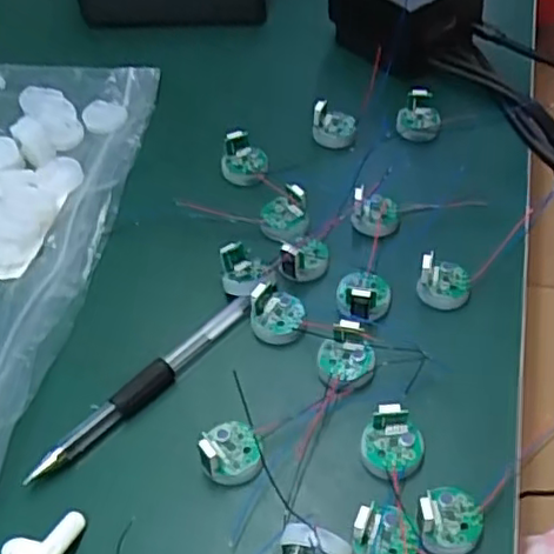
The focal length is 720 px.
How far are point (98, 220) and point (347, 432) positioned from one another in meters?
0.180

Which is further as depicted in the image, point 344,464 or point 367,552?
point 344,464

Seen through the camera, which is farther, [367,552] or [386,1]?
[386,1]

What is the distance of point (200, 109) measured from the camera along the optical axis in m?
0.468

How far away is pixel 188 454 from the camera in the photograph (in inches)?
11.97

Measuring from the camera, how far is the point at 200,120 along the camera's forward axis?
46.2 centimetres

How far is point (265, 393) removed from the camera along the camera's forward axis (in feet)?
1.066

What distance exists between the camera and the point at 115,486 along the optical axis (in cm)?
29.5

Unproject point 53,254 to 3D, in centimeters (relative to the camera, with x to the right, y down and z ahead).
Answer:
(-11.4, -1.1, 38.6)

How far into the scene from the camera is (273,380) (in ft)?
1.080

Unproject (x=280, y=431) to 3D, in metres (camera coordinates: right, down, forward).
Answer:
(0.002, 0.065, 0.302)

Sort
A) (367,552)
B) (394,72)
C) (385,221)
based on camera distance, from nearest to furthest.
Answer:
(367,552) → (385,221) → (394,72)

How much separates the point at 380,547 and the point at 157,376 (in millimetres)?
122

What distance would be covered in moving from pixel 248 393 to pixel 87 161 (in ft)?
0.629

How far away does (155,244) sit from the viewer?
0.385 m

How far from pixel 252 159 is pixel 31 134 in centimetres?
12.5

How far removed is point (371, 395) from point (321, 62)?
269 mm

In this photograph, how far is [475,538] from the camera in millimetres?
263

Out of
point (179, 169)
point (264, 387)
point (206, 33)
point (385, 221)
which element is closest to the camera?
point (264, 387)

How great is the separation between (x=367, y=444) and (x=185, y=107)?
26.4 centimetres

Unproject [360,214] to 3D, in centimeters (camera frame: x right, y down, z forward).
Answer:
(4.4, -3.3, 38.1)

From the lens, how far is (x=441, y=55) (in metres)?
0.476

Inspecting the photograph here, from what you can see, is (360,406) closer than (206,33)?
Yes
